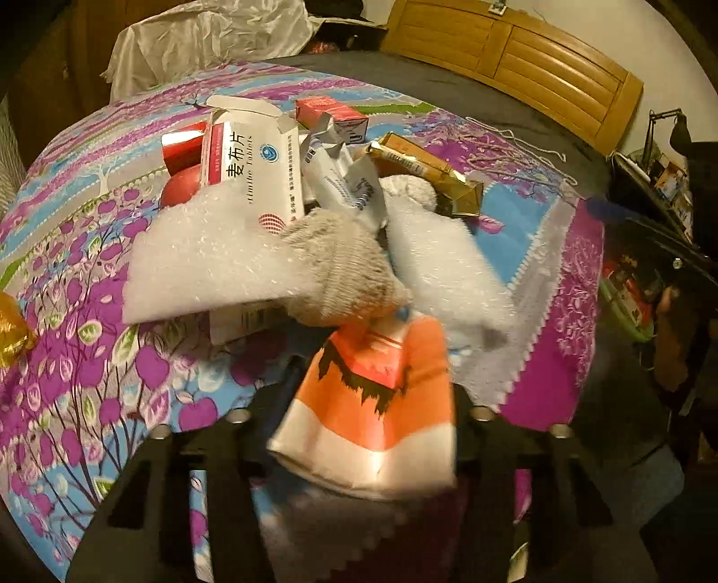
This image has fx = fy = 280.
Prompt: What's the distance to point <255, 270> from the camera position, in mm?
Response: approximately 87 mm

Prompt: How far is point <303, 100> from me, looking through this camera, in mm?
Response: approximately 298 mm

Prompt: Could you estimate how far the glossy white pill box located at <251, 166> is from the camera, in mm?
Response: approximately 112 mm

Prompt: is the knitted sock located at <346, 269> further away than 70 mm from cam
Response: yep

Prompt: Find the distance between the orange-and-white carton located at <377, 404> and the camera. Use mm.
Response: approximately 93 mm

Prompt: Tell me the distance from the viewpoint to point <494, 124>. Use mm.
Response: approximately 493 mm

